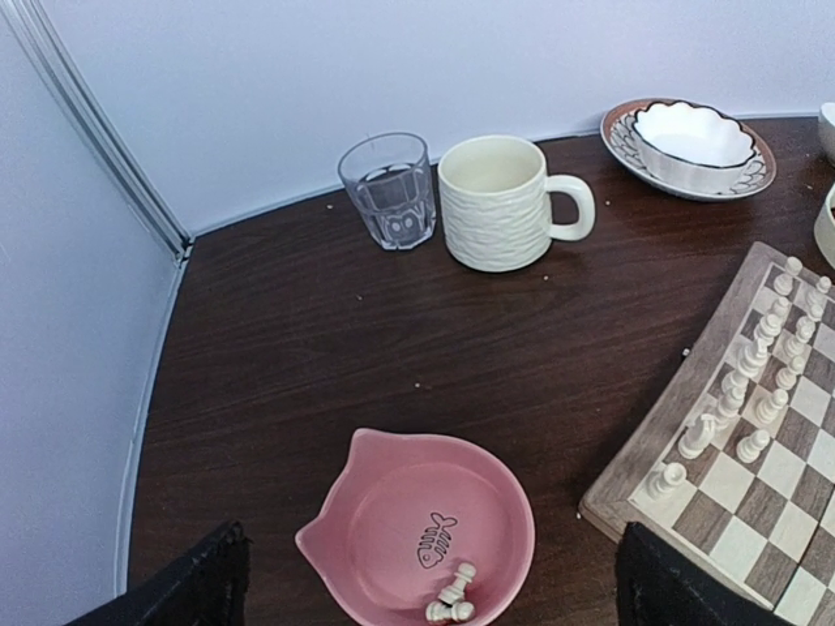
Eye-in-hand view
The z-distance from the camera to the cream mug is 32.4 cm.
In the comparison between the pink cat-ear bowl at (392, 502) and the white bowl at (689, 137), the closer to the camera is the pink cat-ear bowl.
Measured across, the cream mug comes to 12.5 cm.
